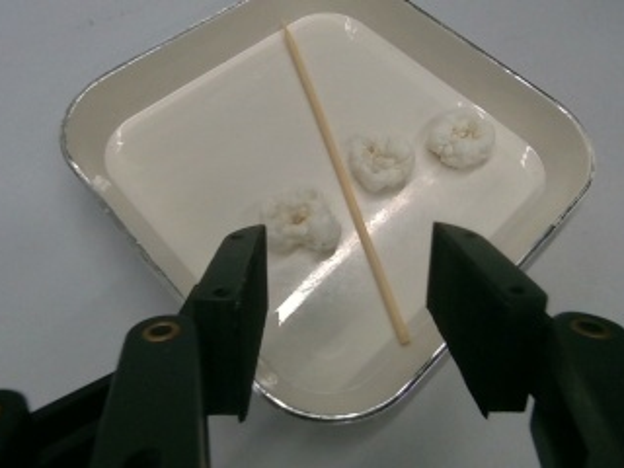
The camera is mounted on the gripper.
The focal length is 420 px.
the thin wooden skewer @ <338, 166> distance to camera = 0.164 m.
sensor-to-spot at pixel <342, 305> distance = 0.140 m.
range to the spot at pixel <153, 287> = 0.141 m.
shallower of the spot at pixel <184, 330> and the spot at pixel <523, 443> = The spot at pixel <184, 330>.
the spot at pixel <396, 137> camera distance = 0.163 m.
